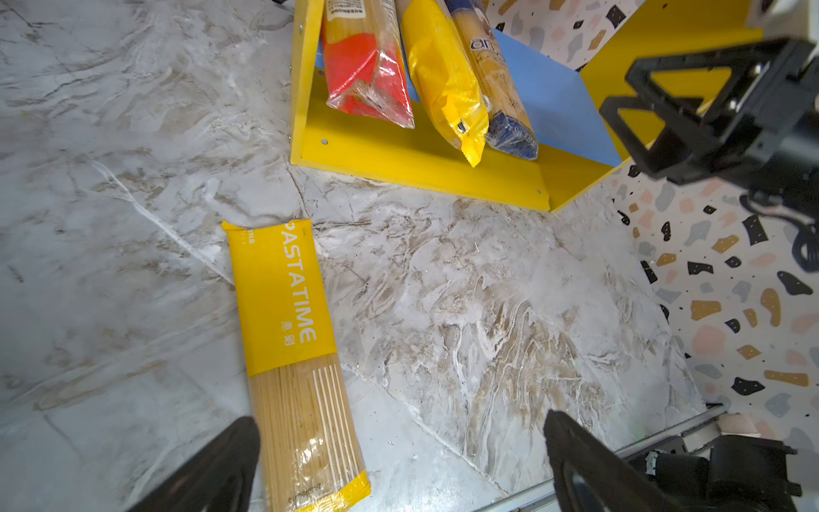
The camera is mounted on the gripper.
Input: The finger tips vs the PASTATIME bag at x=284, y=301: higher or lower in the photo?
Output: Lower.
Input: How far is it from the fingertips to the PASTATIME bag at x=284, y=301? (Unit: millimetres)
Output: 227 millimetres.
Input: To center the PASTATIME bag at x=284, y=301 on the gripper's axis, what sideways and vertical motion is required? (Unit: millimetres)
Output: Left by 116 millimetres / down by 67 millimetres.
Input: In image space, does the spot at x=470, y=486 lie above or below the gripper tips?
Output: Below.
